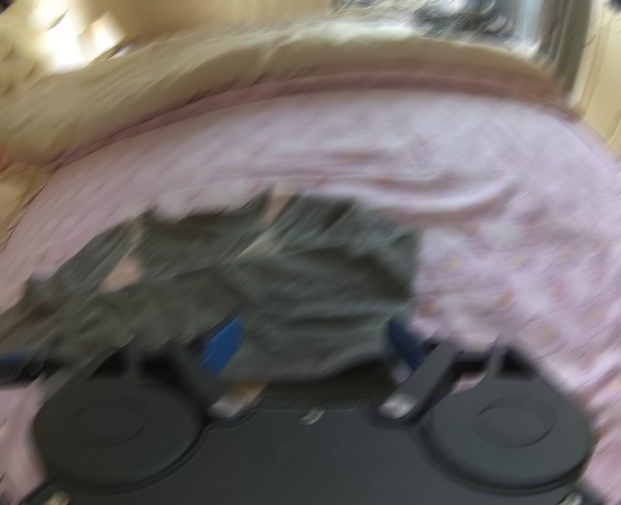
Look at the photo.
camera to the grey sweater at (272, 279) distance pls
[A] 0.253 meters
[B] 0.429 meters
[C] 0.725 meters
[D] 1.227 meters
A
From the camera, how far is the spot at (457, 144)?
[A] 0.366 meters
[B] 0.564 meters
A
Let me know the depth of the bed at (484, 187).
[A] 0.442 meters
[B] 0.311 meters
B
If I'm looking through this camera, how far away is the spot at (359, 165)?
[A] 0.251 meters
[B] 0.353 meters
B
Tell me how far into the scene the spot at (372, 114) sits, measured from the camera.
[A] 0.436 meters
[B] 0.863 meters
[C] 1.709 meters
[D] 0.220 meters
A
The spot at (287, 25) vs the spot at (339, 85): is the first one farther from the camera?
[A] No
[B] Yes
B
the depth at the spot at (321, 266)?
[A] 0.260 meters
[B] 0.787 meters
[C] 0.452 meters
A
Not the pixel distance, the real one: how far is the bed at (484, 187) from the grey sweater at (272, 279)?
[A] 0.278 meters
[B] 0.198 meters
A
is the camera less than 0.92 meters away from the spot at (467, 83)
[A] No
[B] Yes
B
